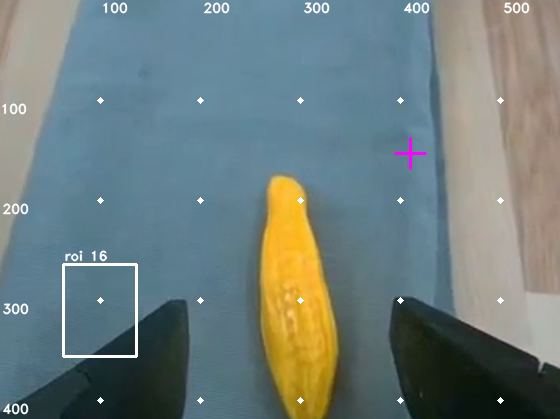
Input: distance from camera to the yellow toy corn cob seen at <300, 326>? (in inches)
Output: Its depth is about 5 in.
